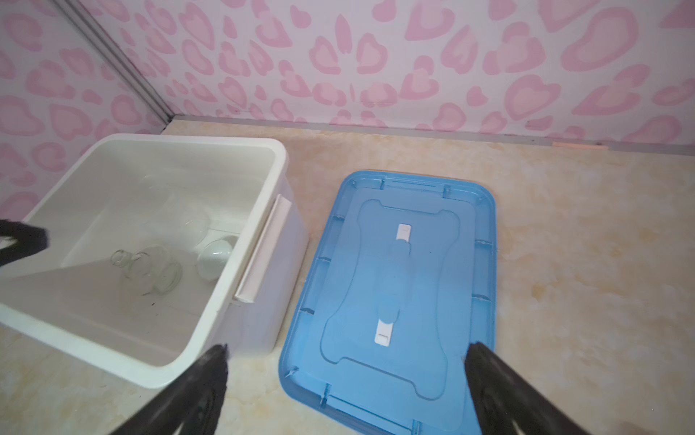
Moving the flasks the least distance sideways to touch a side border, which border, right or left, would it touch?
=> left
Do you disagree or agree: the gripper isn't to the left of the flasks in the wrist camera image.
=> agree
